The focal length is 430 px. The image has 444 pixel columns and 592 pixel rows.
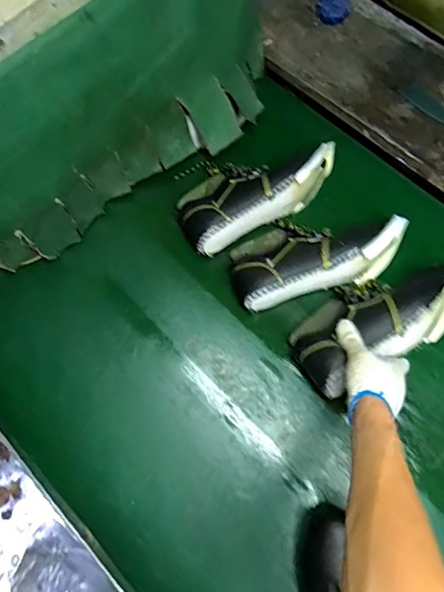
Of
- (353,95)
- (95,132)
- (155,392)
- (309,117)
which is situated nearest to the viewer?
(95,132)

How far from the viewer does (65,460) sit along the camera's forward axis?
67.2 cm

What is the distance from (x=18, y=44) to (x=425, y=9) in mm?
1368

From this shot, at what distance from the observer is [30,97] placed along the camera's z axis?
537 mm

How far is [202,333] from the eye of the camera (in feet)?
2.386

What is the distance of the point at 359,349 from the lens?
1.948 ft

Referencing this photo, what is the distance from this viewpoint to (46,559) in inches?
23.40

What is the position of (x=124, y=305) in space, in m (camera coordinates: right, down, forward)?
(-0.173, 0.017, 0.757)

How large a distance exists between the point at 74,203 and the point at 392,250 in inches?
21.30

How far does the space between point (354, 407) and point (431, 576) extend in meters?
0.217

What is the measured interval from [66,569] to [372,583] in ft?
1.403

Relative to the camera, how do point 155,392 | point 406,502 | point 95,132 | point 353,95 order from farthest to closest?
1. point 353,95
2. point 155,392
3. point 95,132
4. point 406,502

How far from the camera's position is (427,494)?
676 mm

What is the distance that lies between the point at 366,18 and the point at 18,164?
70.3 cm

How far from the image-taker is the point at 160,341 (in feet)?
2.379

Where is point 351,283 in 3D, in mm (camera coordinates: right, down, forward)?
(209, -20, 703)

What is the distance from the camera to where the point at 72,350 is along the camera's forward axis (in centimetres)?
73.8

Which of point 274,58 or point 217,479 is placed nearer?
point 217,479

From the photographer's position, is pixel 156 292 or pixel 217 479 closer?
pixel 217 479

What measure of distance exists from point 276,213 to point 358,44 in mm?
382

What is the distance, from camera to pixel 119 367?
72.2cm

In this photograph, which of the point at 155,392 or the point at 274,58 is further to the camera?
the point at 274,58

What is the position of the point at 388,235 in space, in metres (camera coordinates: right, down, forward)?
(0.257, -0.094, 0.671)
